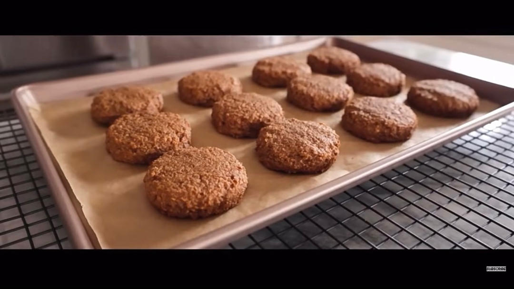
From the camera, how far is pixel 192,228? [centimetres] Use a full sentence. From where the picture was taken, pixel 192,228 is about 34.5 cm away.
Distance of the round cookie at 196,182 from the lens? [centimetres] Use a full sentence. The round cookie at 196,182 lies at roughly 35.9 cm from the camera.
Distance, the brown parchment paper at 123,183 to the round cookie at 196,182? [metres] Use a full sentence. A straight line from the brown parchment paper at 123,183 to the round cookie at 196,182 would be 0.061 m long.
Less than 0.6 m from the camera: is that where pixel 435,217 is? Yes.
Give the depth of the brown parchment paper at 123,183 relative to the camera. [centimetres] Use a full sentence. The range from the camera to the brown parchment paper at 123,183 is 38.6 cm.
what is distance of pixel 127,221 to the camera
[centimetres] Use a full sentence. In this image, the depth of pixel 127,221 is roughly 34.9 cm.
